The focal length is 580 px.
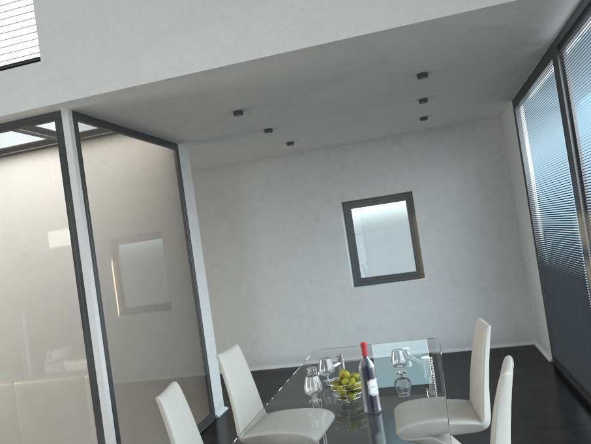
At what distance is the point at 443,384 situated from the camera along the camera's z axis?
2.99 m

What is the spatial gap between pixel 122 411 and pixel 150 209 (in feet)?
5.54

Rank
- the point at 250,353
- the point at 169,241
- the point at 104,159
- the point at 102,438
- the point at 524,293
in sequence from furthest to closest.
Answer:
the point at 250,353
the point at 524,293
the point at 169,241
the point at 104,159
the point at 102,438

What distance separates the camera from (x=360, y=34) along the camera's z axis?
3.35 metres

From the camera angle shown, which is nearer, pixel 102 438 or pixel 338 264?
pixel 102 438

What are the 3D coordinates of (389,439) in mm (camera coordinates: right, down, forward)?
(376, 875, 2322)

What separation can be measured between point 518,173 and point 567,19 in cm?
281

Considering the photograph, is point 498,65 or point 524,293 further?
point 524,293

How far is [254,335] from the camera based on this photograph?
24.8 ft

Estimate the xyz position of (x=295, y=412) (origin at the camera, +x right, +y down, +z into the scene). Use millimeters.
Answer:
(-2, 948, 2867)

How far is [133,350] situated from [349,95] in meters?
2.63

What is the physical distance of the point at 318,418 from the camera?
8.96 feet

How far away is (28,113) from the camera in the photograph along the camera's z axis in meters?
3.92

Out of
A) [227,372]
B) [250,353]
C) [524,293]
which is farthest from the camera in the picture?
[250,353]

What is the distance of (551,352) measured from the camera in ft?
19.4

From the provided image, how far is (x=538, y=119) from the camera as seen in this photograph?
4.95 m

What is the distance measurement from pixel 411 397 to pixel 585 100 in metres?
2.16

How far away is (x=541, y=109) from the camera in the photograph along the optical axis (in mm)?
4798

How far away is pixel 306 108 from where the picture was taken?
16.3 feet

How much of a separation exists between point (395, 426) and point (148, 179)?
3269 mm

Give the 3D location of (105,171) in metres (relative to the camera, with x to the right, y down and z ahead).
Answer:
(-1.42, -0.38, 4.31)

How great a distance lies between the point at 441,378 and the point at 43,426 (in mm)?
2742

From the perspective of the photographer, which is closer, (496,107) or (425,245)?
(496,107)
